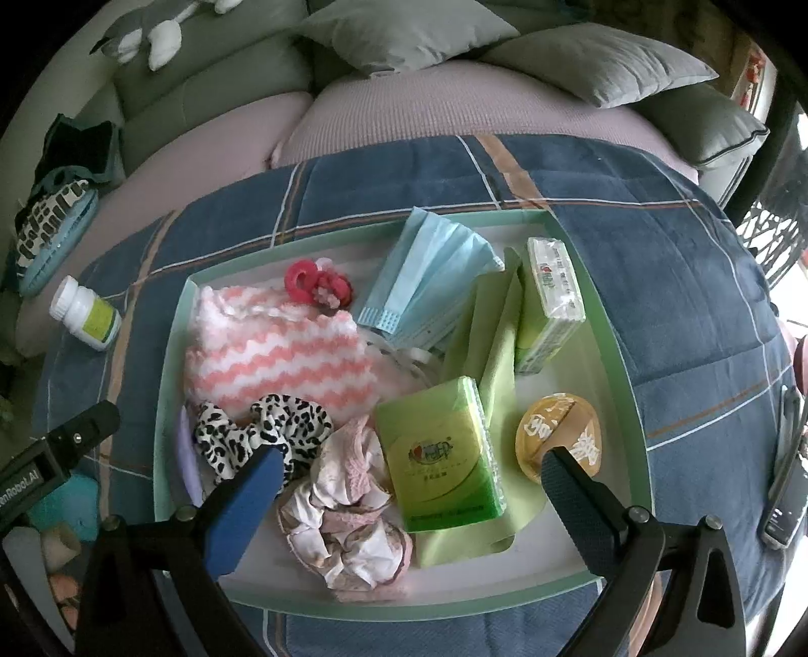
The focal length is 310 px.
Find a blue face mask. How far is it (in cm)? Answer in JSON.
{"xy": [416, 297], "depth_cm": 17.1}
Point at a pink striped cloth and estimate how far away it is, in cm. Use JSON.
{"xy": [256, 343], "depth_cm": 15.6}
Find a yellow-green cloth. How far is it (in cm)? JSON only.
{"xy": [484, 338], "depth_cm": 15.3}
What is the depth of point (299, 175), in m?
0.297
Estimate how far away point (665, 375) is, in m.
0.158
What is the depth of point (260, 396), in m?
0.164
